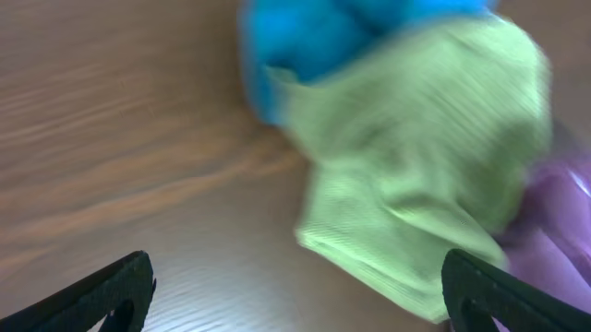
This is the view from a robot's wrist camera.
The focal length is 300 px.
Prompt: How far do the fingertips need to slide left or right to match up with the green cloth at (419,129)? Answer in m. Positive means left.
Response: -0.089

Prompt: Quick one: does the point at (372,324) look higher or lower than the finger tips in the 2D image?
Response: lower

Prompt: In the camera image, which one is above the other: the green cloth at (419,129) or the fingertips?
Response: the green cloth at (419,129)

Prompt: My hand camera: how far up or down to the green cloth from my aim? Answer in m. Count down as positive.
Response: -0.006

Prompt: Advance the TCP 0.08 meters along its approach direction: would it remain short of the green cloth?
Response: yes

